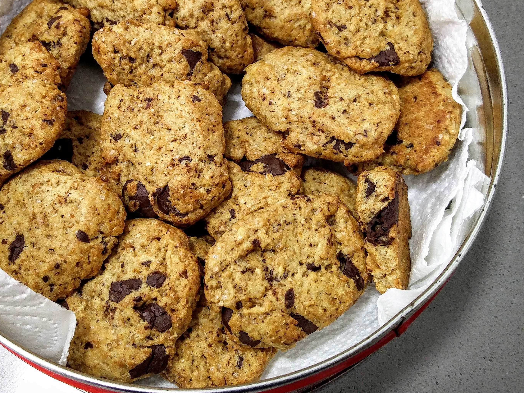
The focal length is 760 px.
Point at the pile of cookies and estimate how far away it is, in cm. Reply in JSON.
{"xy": [187, 176], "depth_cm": 28.9}
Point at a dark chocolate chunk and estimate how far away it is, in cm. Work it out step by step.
Pixel: (268, 164)
Endpoints: (237, 163), (290, 167)
Apparent size = √((290 - 237)² + (167 - 163)²) = 53 px
Real size ≈ 2.1 cm
Depth = focal length · real size / apparent size = 760 · 2.1 / 53 = 30.1 cm
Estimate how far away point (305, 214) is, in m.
0.29
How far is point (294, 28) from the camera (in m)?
0.32
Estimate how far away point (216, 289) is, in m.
0.28
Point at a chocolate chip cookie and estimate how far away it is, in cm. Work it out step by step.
Pixel: (136, 304)
Endpoints: (97, 376), (176, 228)
Apparent size = √((176 - 97)² + (376 - 228)²) = 168 px
Real size ≈ 6.3 cm
Depth = focal length · real size / apparent size = 760 · 6.3 / 168 = 28.5 cm
